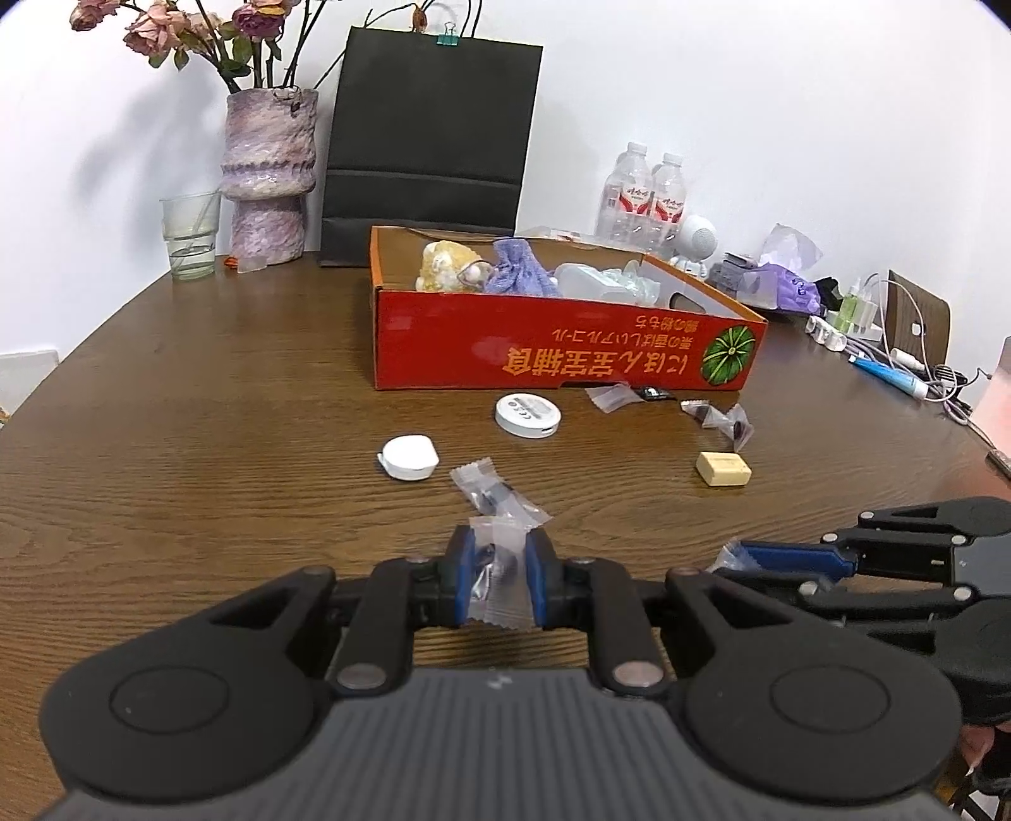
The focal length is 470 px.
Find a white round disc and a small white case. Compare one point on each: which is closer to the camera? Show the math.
White round disc: pixel (528, 414), depth ≈ 29.5 cm
Small white case: pixel (409, 456), depth ≈ 23.7 cm
Depths: 23.7 < 29.5
Closer: small white case
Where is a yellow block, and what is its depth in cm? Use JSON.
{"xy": [724, 469], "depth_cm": 26.9}
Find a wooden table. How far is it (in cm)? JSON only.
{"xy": [190, 474], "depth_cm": 21.3}
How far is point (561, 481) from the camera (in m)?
0.257
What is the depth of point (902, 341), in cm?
82.7
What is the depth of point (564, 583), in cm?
10.2
